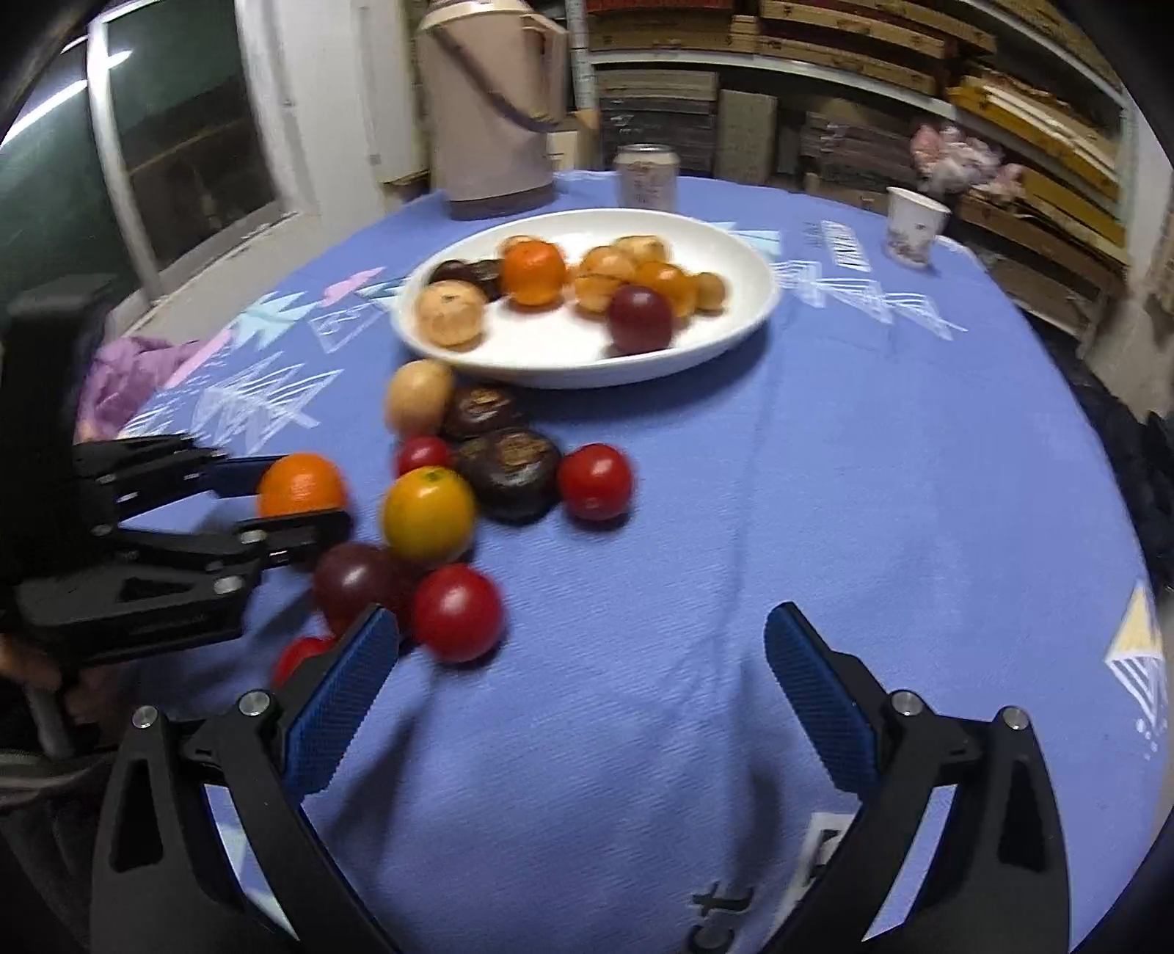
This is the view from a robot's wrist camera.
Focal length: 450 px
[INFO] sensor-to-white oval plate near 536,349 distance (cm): 25.7
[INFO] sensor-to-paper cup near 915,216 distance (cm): 32.0
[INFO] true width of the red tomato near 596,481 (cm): 2.9
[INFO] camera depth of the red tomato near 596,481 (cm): 16.6
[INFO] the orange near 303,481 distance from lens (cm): 15.9
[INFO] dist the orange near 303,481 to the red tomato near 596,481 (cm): 11.9
